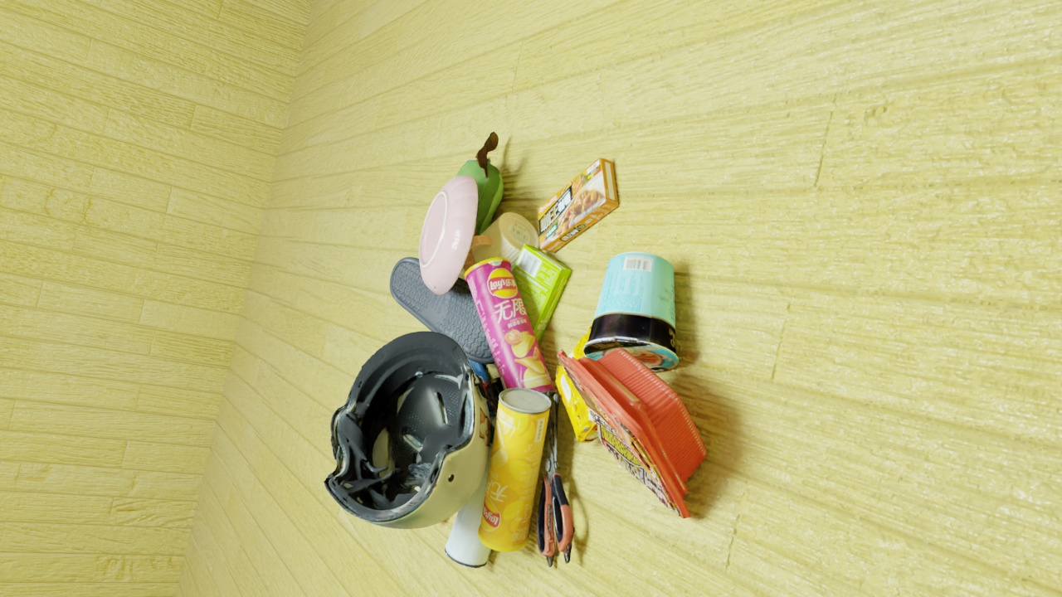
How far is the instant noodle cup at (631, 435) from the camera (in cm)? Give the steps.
Edges: (560, 350), (688, 479)
Actual span parallel to the image plane: about 19.6 cm
Apparent span = sqrt((688 - 560)^2 + (479 - 350)^2) = 182 px
Focal length: about 760 px
Distance = focal length * actual span / apparent span = 760 * 19.6 / 182 = 81.8 cm
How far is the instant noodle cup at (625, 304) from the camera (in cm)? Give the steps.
Edges: (648, 253), (648, 368)
Actual span parallel to the image plane: about 13.5 cm
Apparent span = 368 - 253 = 115 px
Distance = focal length * actual span / apparent span = 760 * 13.5 / 115 = 89.2 cm
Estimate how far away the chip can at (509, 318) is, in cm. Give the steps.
Edges: (484, 260), (531, 389)
Actual span parallel to the image plane: about 19.7 cm
Apparent span = sqrt((531 - 484)^2 + (389 - 260)^2) = 137 px
Distance = focal length * actual span / apparent span = 760 * 19.7 / 137 = 109.3 cm
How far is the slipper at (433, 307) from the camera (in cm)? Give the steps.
Edges: (389, 282), (493, 360)
Actual span parallel to the image plane: about 21.7 cm
Apparent span = sqrt((493 - 389)^2 + (360 - 282)^2) = 130 px
Distance = focal length * actual span / apparent span = 760 * 21.7 / 130 = 126.9 cm
